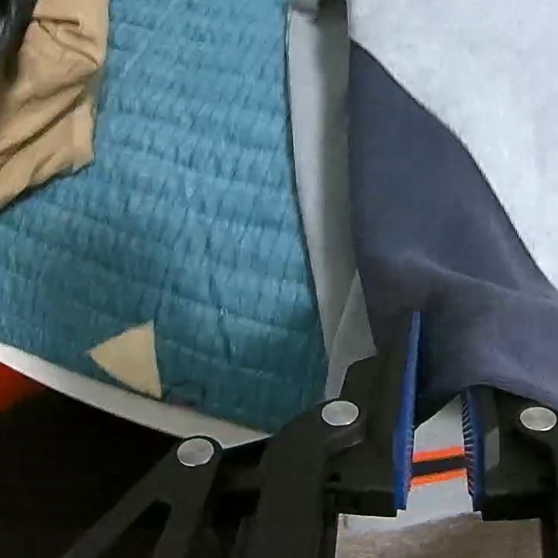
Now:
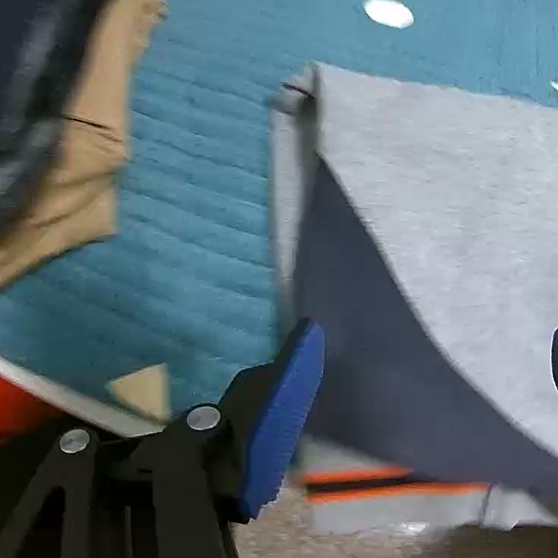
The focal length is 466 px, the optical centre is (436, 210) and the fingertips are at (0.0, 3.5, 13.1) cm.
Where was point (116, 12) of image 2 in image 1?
out of view
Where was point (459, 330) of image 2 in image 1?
[555, 255]
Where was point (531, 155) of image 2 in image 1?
out of view
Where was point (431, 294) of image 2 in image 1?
[519, 205]
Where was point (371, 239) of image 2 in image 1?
[441, 131]
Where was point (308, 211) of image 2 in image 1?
[333, 120]
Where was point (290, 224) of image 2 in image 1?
[312, 136]
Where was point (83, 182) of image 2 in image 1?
[47, 96]
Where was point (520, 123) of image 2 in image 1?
out of view
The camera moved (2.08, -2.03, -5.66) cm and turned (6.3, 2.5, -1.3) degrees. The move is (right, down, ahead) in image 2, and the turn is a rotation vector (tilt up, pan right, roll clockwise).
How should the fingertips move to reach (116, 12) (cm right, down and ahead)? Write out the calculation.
Match in image 1: out of view, so can't triangulate
Depth by eye ~ 21.3 cm
Right of the camera ~ -19.4 cm
Down from the camera ~ -11.9 cm
From the fingertips = (right, down, depth) - fingertips = (-19.4, -11.9, 21.3) - (0.0, 3.5, 13.1) = (-19.4, -15.4, 8.2) cm
If I closed now, would that point be between the fingertips? no
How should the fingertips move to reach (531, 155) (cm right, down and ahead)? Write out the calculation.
Match in image 1: out of view, so can't triangulate
Depth by eye ~ 30.3 cm
Right of the camera = (x - centre x) * depth / focal length = (531 - 436) * 30.3 / 466 = 6.2 cm
Down from the camera = (y - centre y) * depth / focal length = (155 - 210) * 30.3 / 466 = -3.6 cm
From the fingertips = (right, down, depth) - fingertips = (6.2, -3.6, 30.3) - (0.0, 3.5, 13.1) = (6.2, -7.1, 17.2) cm
If I closed now, would that point be between the fingertips? no
